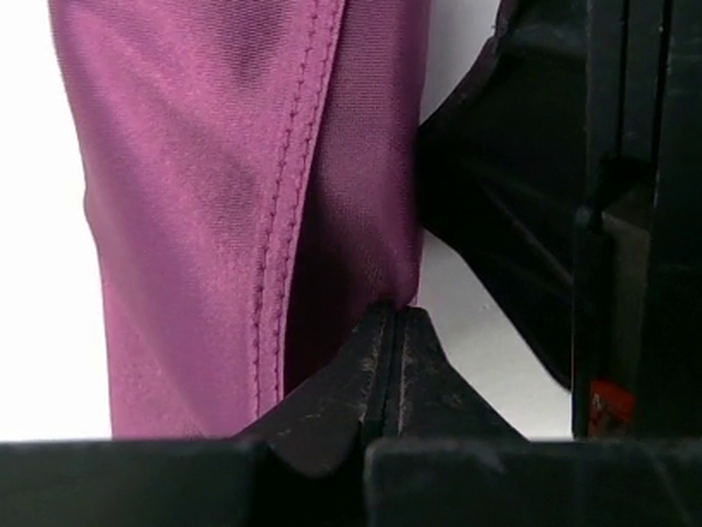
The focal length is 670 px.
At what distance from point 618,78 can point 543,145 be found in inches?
1.74

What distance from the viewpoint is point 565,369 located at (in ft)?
0.395

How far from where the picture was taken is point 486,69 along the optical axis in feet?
0.363

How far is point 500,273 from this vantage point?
0.141 m

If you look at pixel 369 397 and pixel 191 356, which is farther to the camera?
pixel 191 356

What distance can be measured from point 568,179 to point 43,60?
13.1 cm

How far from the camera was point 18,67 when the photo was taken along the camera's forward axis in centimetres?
17.1

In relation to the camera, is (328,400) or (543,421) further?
(543,421)

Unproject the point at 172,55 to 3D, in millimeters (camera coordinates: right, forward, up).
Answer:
(-39, 151, 46)

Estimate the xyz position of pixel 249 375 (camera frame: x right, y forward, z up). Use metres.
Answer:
(-0.022, 0.152, -0.025)

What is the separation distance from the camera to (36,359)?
19.3 centimetres

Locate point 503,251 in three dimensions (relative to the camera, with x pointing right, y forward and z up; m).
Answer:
(0.033, 0.141, 0.003)

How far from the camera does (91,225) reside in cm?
17.8

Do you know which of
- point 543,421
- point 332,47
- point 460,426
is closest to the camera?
point 460,426

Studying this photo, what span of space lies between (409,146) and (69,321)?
0.347 ft

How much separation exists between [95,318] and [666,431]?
0.495 ft

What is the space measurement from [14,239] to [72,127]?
0.111 feet

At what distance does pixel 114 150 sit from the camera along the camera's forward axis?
0.157 meters

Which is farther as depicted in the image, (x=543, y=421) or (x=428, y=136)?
(x=543, y=421)

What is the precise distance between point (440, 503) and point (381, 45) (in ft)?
0.418

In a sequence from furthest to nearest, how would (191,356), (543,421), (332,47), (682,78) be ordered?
(543,421), (191,356), (332,47), (682,78)

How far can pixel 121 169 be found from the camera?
0.517 ft

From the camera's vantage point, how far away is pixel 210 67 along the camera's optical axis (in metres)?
0.149
